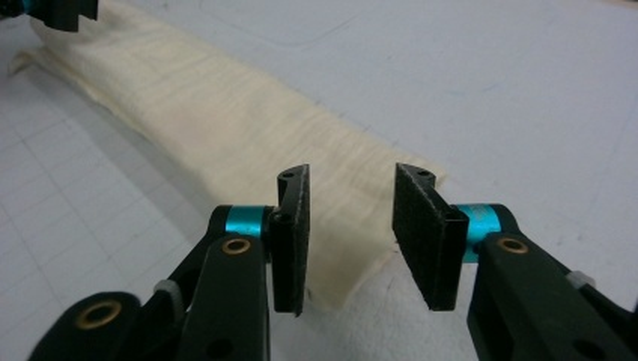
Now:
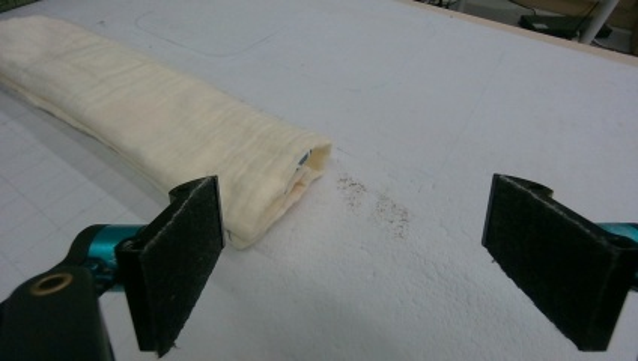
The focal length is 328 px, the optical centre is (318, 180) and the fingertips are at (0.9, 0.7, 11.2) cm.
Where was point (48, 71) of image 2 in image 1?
[107, 60]
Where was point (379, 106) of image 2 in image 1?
[492, 115]
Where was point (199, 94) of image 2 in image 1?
[272, 97]
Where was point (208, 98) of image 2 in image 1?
[282, 103]
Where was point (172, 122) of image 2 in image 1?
[241, 136]
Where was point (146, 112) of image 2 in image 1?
[212, 120]
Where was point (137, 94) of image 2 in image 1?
[202, 95]
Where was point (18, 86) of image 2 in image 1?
[78, 76]
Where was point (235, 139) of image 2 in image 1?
[319, 167]
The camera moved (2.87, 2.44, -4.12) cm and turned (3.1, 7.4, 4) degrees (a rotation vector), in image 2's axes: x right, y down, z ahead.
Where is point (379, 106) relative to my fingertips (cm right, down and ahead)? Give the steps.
Match in image 1: (492, 115)
Lens distortion: small
With the camera's turn undone = (492, 115) rotated by (-3.1, -7.4, -4) degrees = (436, 127)
Shift in x = 436 - 379 = 57 px
Pixels from centre = 436 - 318 = 118 px
Depth = (focal length * move right - pixels from centre * move ahead) / shift = (328 * 2.87 - 118 * (-4.12)) / 57 = (941.36 - (-486.16)) / 57 = 1427.52 / 57 = 25.0 cm
Right of the camera = (x - centre x) * depth / focal length = (379 - 318) * 25.0 / 328 = 4.6 cm
Down from the camera = (y - centre y) * depth / focal length = (106 - 180) * 25.0 / 328 = -5.6 cm
From the fingertips = (right, down, depth) - fingertips = (4.6, -5.6, 25.0) - (0.9, 0.7, 11.2) = (3.7, -6.3, 13.8) cm
Between the fingers? no
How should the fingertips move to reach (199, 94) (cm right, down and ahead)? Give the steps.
Match in image 1: (272, 97)
Lens distortion: small
With the camera's turn undone = (272, 97) rotated by (-3.1, -7.4, -4) degrees = (223, 119)
Shift in y = 119 - 94 = 25 px
Pixels from centre = 119 - 180 = -61 px
Depth = (focal length * move down - pixels from centre * move ahead) / shift = (328 * 2.44 - (-61) * (-4.12)) / 25 = (800.32 - 251.32) / 25 = 549 / 25 = 22.0 cm
Right of the camera = (x - centre x) * depth / focal length = (199 - 318) * 22.0 / 328 = -8.0 cm
Down from the camera = (y - centre y) * depth / focal length = (94 - 180) * 22.0 / 328 = -5.8 cm
From the fingertips = (right, down, depth) - fingertips = (-8.0, -5.8, 22.0) - (0.9, 0.7, 11.2) = (-8.9, -6.5, 10.8) cm
Between the fingers? no
